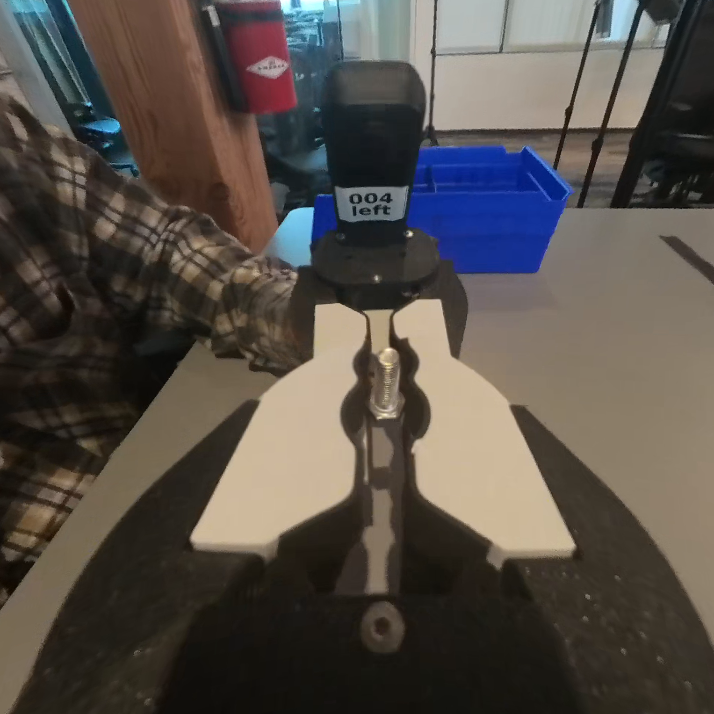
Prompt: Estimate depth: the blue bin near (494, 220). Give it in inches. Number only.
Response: 16.5

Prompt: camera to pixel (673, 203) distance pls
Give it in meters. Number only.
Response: 2.167

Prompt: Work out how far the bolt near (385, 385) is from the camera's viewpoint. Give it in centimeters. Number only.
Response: 14.6

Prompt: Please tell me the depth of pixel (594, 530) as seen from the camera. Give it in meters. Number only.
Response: 0.062

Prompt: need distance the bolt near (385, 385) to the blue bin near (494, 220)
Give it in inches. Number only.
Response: 13.8

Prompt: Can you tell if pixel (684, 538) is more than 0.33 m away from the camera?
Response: No.

